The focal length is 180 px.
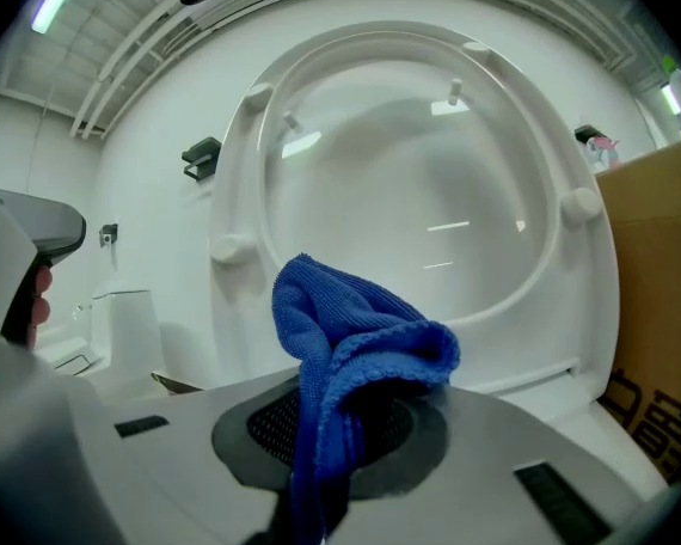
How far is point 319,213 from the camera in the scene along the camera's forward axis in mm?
212

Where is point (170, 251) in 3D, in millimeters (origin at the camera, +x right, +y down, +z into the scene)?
(-800, -101, 650)

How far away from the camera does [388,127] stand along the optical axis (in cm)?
20.0

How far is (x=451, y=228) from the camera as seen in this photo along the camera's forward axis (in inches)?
6.70

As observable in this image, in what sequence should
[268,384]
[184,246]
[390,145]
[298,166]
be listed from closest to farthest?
[268,384] → [390,145] → [298,166] → [184,246]

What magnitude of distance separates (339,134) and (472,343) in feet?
0.97

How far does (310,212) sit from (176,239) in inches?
32.67

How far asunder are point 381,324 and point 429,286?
0.360ft

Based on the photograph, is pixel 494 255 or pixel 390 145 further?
pixel 390 145

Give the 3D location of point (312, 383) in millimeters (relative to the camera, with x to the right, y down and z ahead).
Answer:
(-13, 51, 74)

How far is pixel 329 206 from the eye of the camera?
210mm

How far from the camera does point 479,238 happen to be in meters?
0.16

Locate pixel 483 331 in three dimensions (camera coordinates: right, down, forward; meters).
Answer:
(0.135, 0.055, 0.141)

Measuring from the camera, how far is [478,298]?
155 mm

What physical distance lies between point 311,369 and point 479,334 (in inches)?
6.23

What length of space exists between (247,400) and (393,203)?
0.684 feet

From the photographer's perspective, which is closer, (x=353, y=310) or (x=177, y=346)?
(x=353, y=310)

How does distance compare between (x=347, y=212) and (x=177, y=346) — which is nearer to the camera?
(x=347, y=212)

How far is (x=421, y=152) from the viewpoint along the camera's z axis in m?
0.19

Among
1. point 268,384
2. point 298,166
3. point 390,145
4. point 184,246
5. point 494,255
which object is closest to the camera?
point 268,384

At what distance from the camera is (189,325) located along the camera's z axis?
2.132 feet

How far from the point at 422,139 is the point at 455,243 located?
0.456ft

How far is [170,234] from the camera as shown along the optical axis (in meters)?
0.65
